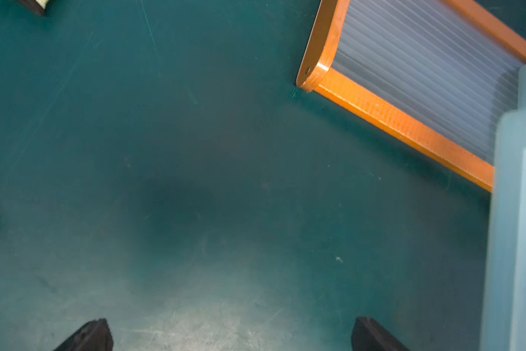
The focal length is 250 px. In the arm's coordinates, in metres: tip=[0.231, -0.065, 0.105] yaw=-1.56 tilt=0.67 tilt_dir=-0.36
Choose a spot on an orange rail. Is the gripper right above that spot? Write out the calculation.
Orange rail: pixel (396, 121)
Going straight down, the gripper lands at: (198, 268)
Offset right in the image ≈ 0.169 m
Offset up in the image ≈ 0.110 m
Image right, in the arm's axes = (cos(yaw), sin(yaw)) = (cos(-1.56), sin(-1.56)) = (0.011, -1.000)
Image up, in the arm's axes = (-sin(yaw), cos(yaw)) = (1.000, 0.011)
Move = offset right × image right + offset up × image up = 0.169 × (0.011, -1.000) + 0.110 × (1.000, 0.011) = (0.112, -0.168) m
Target = tip + move = (0.231, -0.065) + (0.112, -0.168) = (0.343, -0.233) m
Length of the move = √(0.112² + (-0.168)²) = 0.202 m
Lined up (within 0.02 m)? 0.202 ≥ 0.02, so no
